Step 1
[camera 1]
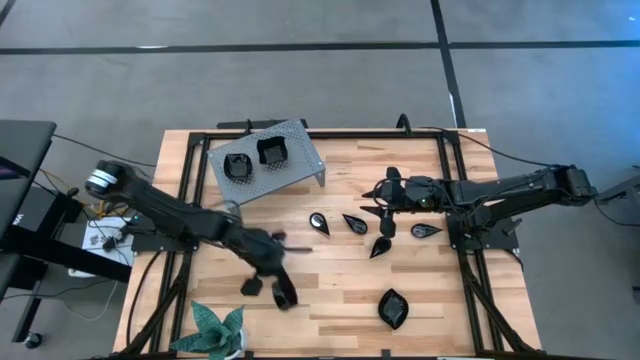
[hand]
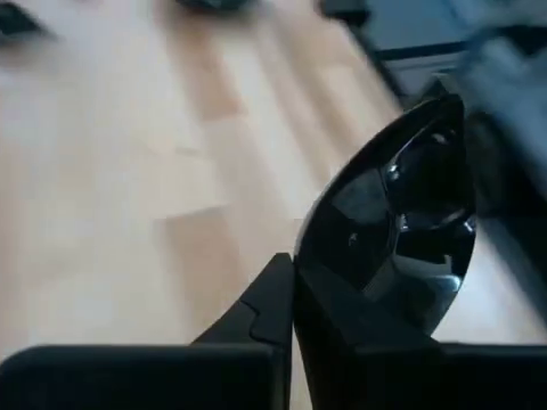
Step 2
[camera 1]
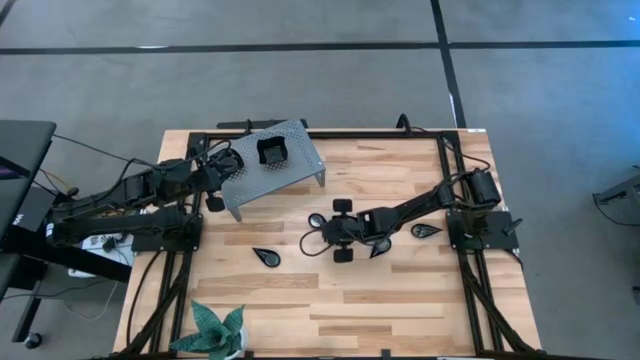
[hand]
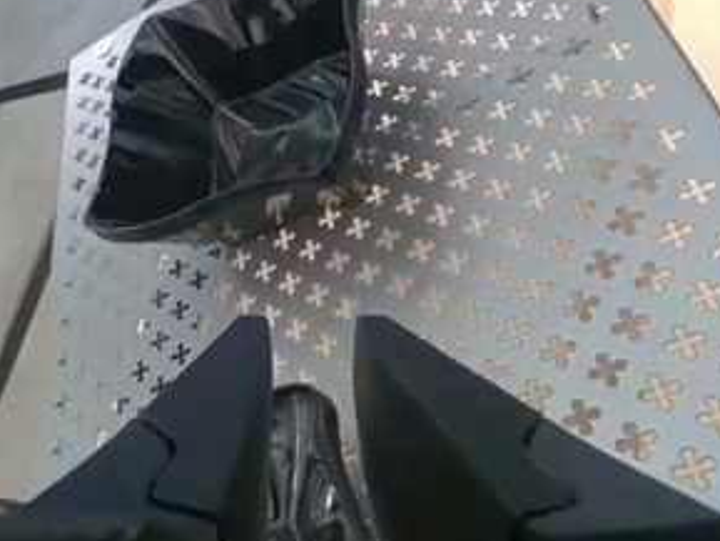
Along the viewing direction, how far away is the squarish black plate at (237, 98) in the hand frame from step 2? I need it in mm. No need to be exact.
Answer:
about 267 millimetres
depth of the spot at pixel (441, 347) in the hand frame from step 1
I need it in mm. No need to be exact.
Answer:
about 36 millimetres
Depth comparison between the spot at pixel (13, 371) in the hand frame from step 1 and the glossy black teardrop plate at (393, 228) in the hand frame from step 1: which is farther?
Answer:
the glossy black teardrop plate at (393, 228) in the hand frame from step 1
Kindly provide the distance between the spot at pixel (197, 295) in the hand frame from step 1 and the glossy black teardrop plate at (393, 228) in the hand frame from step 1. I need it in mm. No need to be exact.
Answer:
about 142 millimetres
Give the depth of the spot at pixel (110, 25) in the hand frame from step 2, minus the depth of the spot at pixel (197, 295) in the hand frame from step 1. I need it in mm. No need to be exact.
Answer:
2213 millimetres
